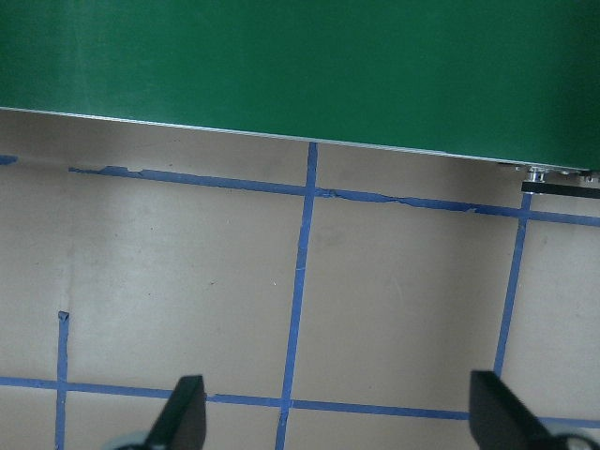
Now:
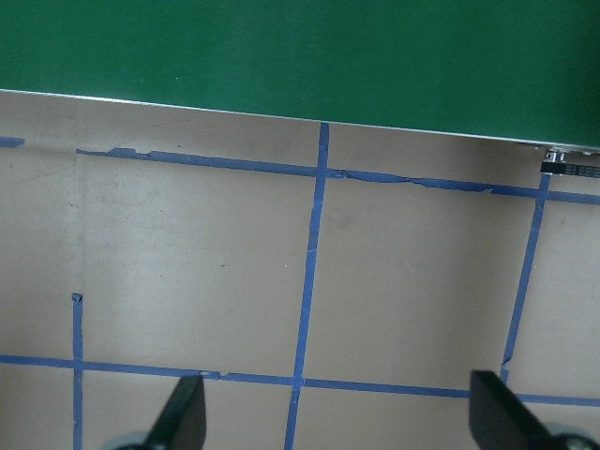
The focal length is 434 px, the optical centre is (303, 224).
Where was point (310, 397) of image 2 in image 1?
[299, 419]
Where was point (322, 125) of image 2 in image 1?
[311, 145]
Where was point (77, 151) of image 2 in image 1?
[70, 169]
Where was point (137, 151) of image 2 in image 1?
[129, 169]
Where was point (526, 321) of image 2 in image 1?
[513, 339]
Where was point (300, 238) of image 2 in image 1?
[289, 256]
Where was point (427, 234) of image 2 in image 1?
[413, 253]
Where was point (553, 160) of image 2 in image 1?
[533, 180]
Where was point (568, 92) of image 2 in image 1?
[544, 114]
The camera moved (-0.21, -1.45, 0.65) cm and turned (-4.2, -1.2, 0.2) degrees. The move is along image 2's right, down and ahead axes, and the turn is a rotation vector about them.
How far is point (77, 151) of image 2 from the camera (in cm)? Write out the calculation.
Match in image 1: (70, 169)
Lens distortion: small
With the camera's turn undone = (70, 169) rotated by (4.2, 1.2, -0.2) degrees = (79, 138)
Parallax in y = 138 − 151 = -13 px
Pixels from centre = 138 − 224 = -86 px
Depth = (focal length × move down − pixels from centre × move ahead) / parallax = (434 × (-1.45) − (-86) × 0.65) / (-13) = (-629.3 − (-55.9)) / (-13) = -573.4 / (-13) = 44.1 cm
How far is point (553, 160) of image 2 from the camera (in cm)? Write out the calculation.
Match in image 1: (533, 180)
Lens distortion: small
With the camera's turn undone = (533, 180) rotated by (4.2, 1.2, -0.2) degrees = (547, 146)
Parallax in y = 146 − 160 = -14 px
Pixels from centre = 146 − 224 = -78 px
Depth = (focal length × move down − pixels from centre × move ahead) / parallax = (434 × (-1.45) − (-78) × 0.65) / (-14) = (-629.3 − (-50.7)) / (-14) = -578.6 / (-14) = 41.3 cm
